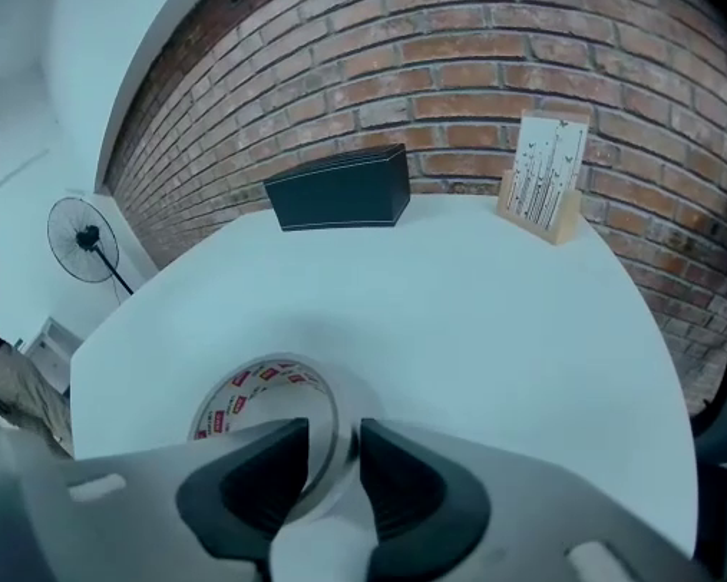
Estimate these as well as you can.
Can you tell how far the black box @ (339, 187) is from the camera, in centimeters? In camera coordinates, the black box @ (339, 187) has a depth of 28.5 centimeters.
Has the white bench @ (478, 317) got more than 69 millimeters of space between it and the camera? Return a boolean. True
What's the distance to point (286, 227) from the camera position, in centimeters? Seen from the camera, point (286, 227) lies at a depth of 36.7 centimeters.
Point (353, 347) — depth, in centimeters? Point (353, 347) has a depth from the camera of 16.2 centimeters.
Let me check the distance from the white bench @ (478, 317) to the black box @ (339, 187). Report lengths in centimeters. The straight-line distance between the white bench @ (478, 317) and the black box @ (339, 187) is 23.7 centimeters.
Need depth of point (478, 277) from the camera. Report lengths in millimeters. The camera sees point (478, 277) at a depth of 200 millimeters.
